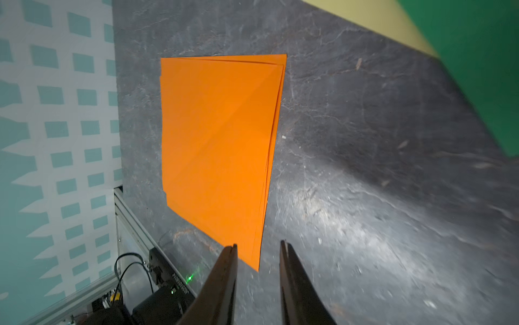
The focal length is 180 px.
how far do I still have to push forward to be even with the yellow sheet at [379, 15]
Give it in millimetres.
Estimated 69mm.
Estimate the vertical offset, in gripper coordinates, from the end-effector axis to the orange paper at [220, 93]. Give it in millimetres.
Shift 59mm up.
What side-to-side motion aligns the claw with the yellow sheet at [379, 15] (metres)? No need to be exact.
About 0.07m right.
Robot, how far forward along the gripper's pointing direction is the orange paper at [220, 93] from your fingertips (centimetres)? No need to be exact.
Roughly 14cm.
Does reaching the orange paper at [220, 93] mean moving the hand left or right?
My answer: left.
